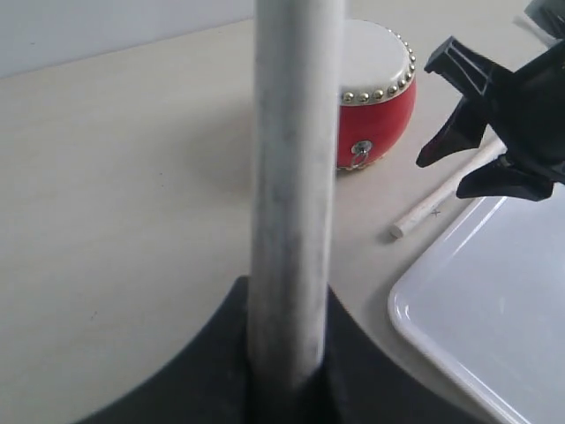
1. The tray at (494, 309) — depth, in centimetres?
35.7 centimetres or so.
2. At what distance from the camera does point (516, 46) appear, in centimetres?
About 56.0 centimetres.
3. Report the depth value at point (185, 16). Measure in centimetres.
Roughly 58.7 centimetres.
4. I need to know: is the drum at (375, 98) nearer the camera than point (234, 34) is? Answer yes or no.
Yes.
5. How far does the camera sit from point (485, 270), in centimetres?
37.8 centimetres.
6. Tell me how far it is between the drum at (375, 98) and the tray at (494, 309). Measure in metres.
~0.199 metres
